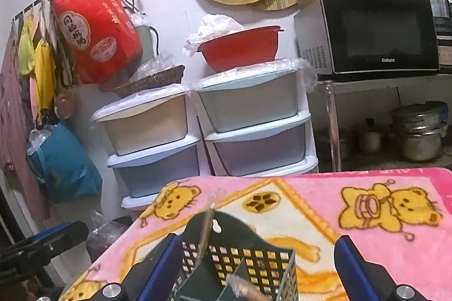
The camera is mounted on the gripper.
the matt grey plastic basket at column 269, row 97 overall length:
290 millimeters.
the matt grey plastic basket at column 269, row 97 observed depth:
751 millimeters.
